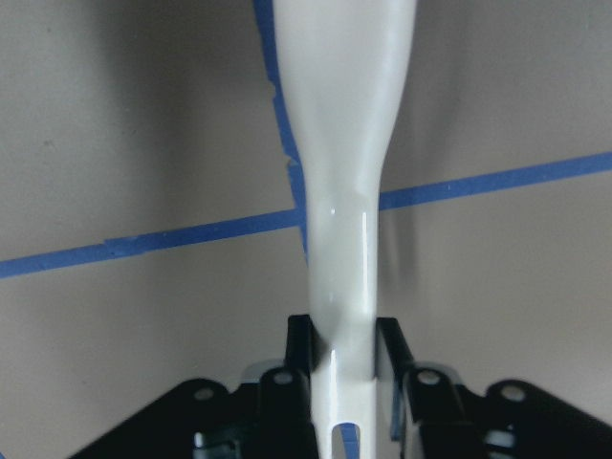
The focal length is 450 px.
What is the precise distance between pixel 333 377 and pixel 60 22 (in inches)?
6.80

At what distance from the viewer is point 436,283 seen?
9.80 inches

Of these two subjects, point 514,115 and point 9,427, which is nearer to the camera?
point 514,115

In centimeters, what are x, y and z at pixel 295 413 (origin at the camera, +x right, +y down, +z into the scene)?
(-0.4, 3.9, 9.5)

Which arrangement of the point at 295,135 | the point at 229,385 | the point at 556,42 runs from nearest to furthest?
the point at 295,135
the point at 556,42
the point at 229,385

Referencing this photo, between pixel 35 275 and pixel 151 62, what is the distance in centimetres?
13.0

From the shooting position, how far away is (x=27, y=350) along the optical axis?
10.06 inches

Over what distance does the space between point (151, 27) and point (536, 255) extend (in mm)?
220

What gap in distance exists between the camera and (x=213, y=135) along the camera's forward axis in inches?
7.94

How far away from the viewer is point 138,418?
0.096m

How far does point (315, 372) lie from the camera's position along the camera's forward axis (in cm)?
16.0

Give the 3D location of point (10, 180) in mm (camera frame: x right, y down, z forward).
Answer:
(-141, -23, 206)

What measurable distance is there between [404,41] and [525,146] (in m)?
0.103

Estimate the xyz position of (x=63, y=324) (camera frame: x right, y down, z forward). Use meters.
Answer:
(-0.139, 0.053, 0.248)

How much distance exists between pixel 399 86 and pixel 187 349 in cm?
19.4

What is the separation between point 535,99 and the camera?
0.664 ft

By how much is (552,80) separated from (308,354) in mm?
163

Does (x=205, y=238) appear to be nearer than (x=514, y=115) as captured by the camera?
No

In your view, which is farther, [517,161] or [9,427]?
[9,427]

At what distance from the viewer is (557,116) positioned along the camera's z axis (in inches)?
8.14

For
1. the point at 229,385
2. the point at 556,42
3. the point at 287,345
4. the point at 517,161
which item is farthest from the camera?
the point at 229,385

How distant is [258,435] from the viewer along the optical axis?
89 millimetres

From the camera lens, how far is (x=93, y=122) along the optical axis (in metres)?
0.196
